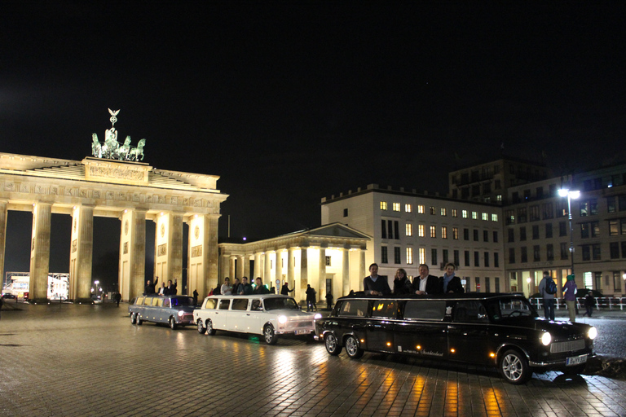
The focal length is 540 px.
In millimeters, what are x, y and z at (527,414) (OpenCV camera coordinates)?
(3307, 3169, 8289)

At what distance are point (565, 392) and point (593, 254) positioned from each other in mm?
65818

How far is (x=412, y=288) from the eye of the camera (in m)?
15.1

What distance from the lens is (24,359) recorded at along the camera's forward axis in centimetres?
1443

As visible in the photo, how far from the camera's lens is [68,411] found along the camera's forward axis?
863 centimetres

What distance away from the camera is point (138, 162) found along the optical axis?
64.0 m

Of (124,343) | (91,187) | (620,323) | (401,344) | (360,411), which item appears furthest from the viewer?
(91,187)

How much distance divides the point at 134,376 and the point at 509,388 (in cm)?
782

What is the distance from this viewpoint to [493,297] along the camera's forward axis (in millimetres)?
11617

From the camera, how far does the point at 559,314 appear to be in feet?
107

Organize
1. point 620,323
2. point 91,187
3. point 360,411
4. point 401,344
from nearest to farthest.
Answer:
point 360,411 < point 401,344 < point 620,323 < point 91,187

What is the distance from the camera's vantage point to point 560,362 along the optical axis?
10.6 metres

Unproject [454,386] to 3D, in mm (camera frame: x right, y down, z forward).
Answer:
(2783, 3504, 10594)

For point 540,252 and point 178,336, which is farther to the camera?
point 540,252

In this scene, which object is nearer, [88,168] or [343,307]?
[343,307]

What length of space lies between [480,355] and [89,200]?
57120 millimetres

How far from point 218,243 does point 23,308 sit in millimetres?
31095

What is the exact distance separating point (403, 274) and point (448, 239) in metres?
59.6

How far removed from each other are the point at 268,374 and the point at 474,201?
230ft

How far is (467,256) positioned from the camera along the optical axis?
7525cm

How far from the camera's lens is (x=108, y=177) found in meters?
62.0

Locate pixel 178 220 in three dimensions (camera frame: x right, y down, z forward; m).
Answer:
(-16.62, 1.46, 66.31)
